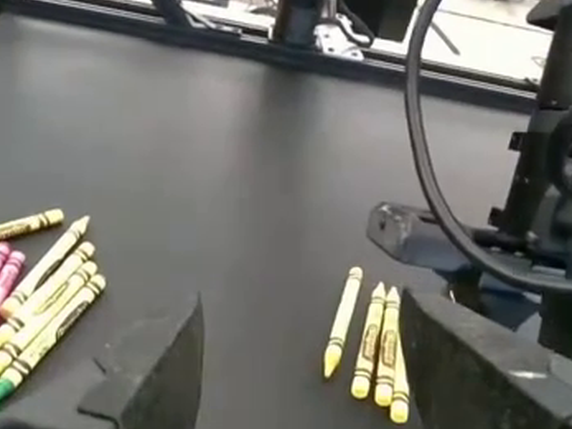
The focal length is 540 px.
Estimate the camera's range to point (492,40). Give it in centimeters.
398.9 cm.

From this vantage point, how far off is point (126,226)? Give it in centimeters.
34.7 cm.

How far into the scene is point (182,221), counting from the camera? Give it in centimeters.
36.5 cm.

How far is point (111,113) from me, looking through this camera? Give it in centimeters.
46.7 cm.

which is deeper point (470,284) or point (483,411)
Point (470,284).

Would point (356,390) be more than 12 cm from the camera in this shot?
Yes.

